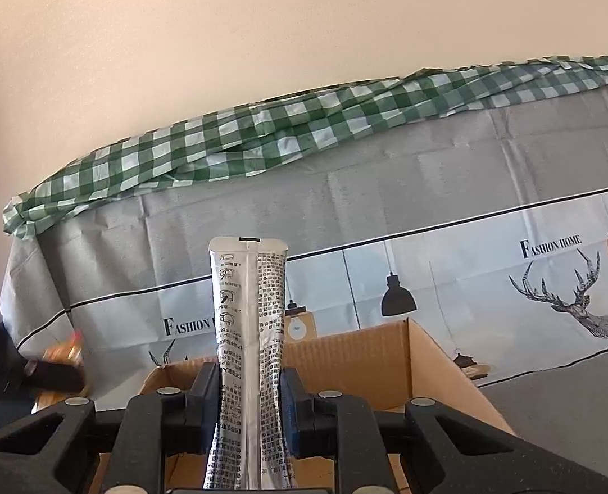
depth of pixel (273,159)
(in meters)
0.664 m
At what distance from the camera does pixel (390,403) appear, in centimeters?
42.8 cm
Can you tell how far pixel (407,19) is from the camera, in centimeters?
78.4 cm
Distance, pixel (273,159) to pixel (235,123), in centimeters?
10.0 cm
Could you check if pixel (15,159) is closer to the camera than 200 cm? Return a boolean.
true
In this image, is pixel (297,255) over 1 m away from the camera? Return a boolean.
false
